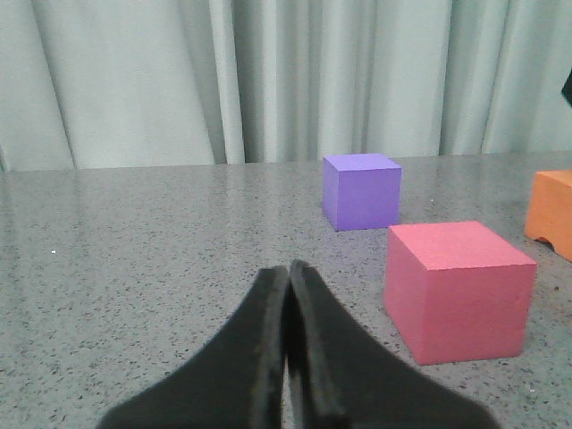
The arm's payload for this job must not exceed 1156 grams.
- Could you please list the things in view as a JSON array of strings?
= ["purple cube", "pink-red cube", "orange cube", "speckled grey surface", "white curtain-like backdrop", "dark gripper parts"]
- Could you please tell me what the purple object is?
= A cube-shaped block
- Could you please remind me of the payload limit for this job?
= 1156 grams
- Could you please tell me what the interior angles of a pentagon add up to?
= 540 degrees
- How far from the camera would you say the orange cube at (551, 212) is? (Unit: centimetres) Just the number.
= 36.8
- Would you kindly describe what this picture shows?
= Three coloured cubes, one purple, one pink-red and one orange, sit on a speckled grey surface in front of a pale backdrop, with a dark gripper part at the bottom.
